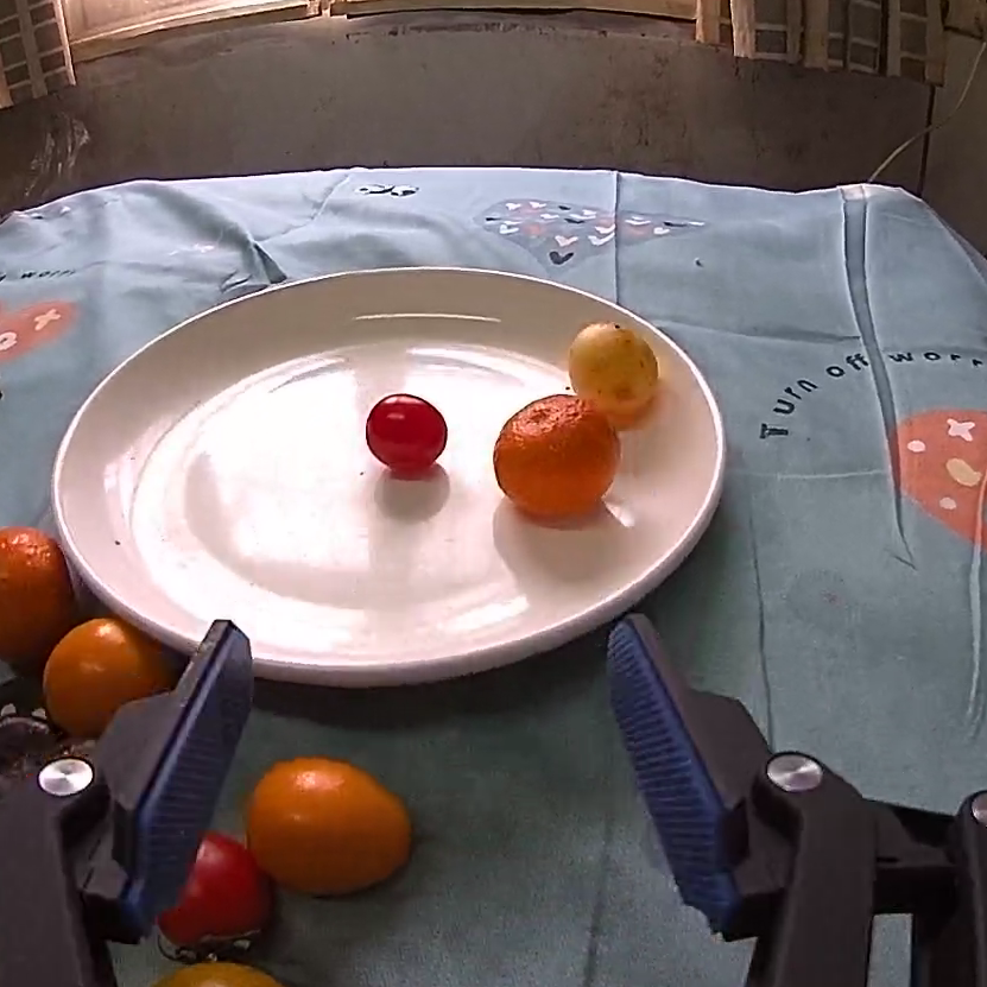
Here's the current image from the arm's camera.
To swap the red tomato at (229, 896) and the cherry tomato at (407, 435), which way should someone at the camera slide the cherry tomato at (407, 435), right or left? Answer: left
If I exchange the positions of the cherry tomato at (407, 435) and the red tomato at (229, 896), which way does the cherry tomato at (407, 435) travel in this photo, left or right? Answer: left
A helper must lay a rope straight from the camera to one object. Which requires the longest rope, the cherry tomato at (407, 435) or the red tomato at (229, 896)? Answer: the cherry tomato
